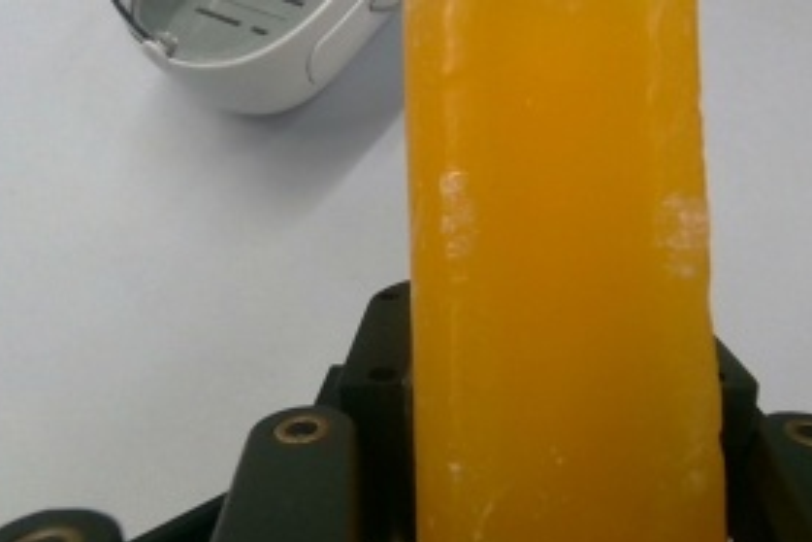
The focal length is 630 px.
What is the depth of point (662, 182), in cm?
7.4
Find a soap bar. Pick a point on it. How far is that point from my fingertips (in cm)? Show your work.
Where the fingertips would meet: at (508, 322), depth ≈ 10.8 cm
Soap bar: at (571, 470), depth ≈ 7.2 cm
Forward = object depth - fingertip depth = 7.2 - 10.8 = -3.6 cm
Right of the fingertips ≈ 0.6 cm
Down from the fingertips ≈ 1.8 cm
Straight-line distance = sqrt(forward^2 + right^2 + down^2) = sqrt((-3.6)^2 + 0.6^2 + 1.8^2) = 4.1 cm
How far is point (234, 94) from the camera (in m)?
0.220
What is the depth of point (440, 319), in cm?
7.3
